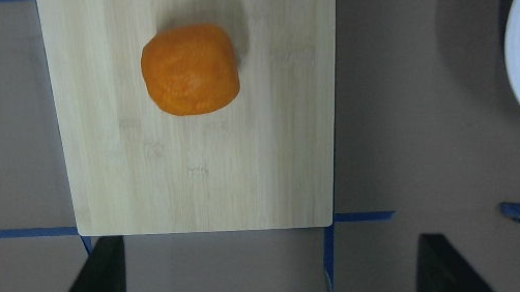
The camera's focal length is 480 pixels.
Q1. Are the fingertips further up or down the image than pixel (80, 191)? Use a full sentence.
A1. In the image, the fingertips appear further down.

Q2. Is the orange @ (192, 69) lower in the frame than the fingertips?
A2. No.

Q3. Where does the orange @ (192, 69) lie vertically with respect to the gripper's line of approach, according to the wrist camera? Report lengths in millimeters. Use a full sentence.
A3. In the tool frame, the up-or-down offset from the tool line to the orange @ (192, 69) is 41 millimeters up.

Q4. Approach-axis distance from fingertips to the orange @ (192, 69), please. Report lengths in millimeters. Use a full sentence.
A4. Along where the gripper points, the separation between its tips and the orange @ (192, 69) is 187 millimeters.

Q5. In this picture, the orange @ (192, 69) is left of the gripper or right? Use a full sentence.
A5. Aligning the TCP with the orange @ (192, 69) requires a shift to the left.

